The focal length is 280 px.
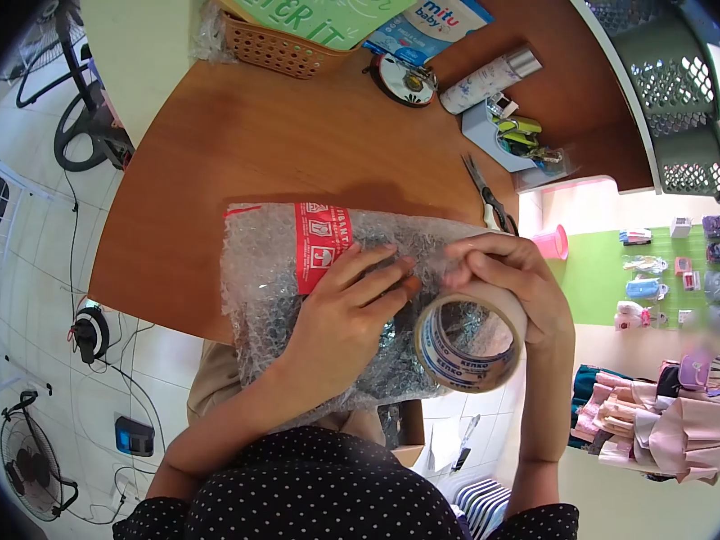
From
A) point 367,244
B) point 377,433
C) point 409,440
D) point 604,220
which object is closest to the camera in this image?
point 367,244

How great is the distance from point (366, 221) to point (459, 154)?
273 millimetres

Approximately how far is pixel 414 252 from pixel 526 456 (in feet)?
0.917

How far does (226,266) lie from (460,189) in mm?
358

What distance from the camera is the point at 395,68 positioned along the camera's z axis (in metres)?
0.339

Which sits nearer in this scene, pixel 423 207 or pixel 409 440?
pixel 423 207

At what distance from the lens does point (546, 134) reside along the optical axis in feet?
1.283

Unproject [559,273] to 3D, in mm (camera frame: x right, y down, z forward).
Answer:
(1388, 14, 1563)

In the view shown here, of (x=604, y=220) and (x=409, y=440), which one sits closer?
(x=409, y=440)

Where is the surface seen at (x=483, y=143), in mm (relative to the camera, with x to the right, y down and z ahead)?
(217, -227, 420)

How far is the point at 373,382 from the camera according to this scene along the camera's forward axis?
9.71 inches

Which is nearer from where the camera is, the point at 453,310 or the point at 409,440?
the point at 453,310

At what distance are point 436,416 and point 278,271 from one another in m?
1.401

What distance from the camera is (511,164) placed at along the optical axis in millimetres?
447

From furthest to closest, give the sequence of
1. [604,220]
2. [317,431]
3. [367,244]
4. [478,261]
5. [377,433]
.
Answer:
[604,220], [377,433], [317,431], [367,244], [478,261]

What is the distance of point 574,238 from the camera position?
1590 millimetres

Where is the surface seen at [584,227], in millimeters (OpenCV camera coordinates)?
(1578, -321, 1467)

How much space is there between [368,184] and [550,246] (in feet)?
5.652

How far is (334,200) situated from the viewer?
306 millimetres

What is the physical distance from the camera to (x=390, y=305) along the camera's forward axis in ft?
0.624

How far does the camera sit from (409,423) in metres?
0.791

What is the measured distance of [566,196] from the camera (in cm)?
159.2

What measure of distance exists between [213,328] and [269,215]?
0.120 metres
